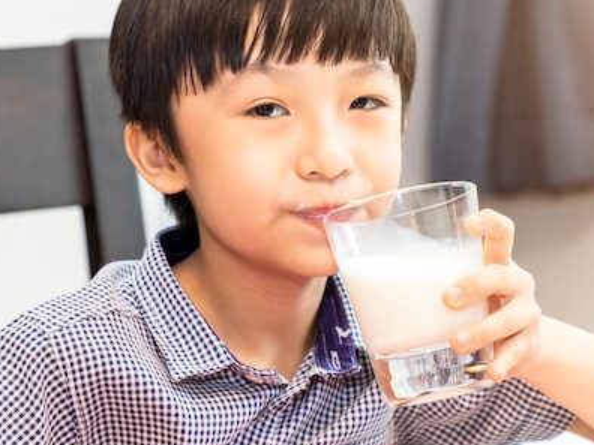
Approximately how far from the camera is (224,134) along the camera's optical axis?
102 cm

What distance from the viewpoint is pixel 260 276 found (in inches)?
43.8

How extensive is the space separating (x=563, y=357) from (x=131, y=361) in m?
0.35

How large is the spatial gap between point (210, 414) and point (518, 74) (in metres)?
1.51

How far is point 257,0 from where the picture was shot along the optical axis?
1.02 meters

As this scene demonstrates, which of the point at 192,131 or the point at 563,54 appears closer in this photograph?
the point at 192,131

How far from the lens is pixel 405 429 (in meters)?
1.20

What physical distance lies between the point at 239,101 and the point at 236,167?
50 millimetres

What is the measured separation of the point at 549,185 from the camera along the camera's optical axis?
233cm

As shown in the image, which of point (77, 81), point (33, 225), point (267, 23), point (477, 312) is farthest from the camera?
point (33, 225)

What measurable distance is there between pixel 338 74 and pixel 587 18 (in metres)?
1.37

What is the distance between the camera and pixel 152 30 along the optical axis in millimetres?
1080

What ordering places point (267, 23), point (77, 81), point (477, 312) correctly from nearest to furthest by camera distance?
point (477, 312)
point (267, 23)
point (77, 81)

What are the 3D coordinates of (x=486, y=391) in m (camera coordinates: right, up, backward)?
(0.17, -0.15, -1.17)

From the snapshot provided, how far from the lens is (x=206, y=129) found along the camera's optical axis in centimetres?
103

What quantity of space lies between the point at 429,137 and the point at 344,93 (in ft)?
5.32

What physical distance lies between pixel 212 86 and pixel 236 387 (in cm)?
23

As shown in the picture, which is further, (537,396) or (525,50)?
(525,50)

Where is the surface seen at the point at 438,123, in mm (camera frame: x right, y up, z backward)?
(266, 186, -2502)

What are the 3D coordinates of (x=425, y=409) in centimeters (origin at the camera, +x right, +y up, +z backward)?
(11, -17, -118)

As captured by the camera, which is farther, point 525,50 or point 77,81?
point 525,50

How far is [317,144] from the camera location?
3.16ft

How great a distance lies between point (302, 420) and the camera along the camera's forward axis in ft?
3.49
